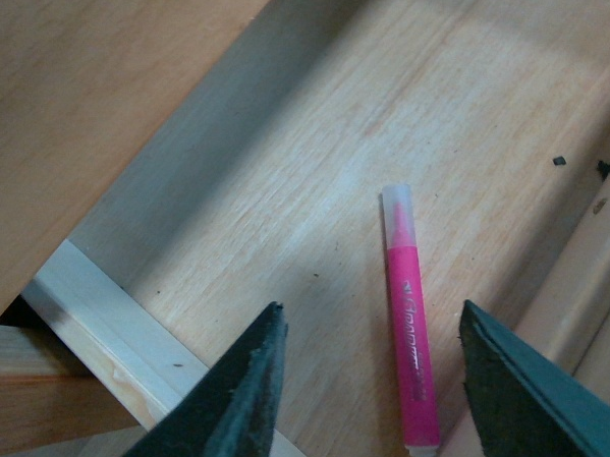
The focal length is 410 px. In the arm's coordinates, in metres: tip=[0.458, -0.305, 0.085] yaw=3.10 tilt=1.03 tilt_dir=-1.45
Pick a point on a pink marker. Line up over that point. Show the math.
Pink marker: at (409, 346)
Where the gripper would land: (396, 385)
Gap right in the image ≈ 0.008 m
Gap up in the image ≈ 0.017 m
Image right, in the arm's axes = (cos(yaw), sin(yaw)) = (cos(3.10), sin(3.10)) = (-0.999, 0.042)
Image up, in the arm's axes = (-sin(yaw), cos(yaw)) = (-0.042, -0.999)
Move = gap right × image right + gap up × image up = 0.008 × (-0.999, 0.042) + 0.017 × (-0.042, -0.999) = (-0.009, -0.017) m
Goal = tip + move = (0.458, -0.305) + (-0.009, -0.017) = (0.449, -0.322) m
Distance to move = √((-0.009)² + (-0.017)²) = 0.019 m
Lined up to begin with (within 0.02 m)? 0.019 < 0.02, so yes
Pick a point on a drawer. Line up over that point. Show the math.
Drawer: at (307, 193)
Where the gripper would land: (396, 385)
Gap right in the image ≈ -0.045 m
Gap up in the image ≈ 0.110 m
Image right, in the arm's axes = (cos(yaw), sin(yaw)) = (cos(3.10), sin(3.10)) = (-0.999, 0.042)
Image up, in the arm's axes = (-sin(yaw), cos(yaw)) = (-0.042, -0.999)
Move = gap right × image right + gap up × image up = -0.045 × (-0.999, 0.042) + 0.110 × (-0.042, -0.999) = (0.040, -0.112) m
Goal = tip + move = (0.458, -0.305) + (0.040, -0.112) = (0.498, -0.417) m
Distance to move = √(0.040² + (-0.112)²) = 0.119 m
Lined up to begin with (within 0.02 m)? 0.119 ≥ 0.02, so no
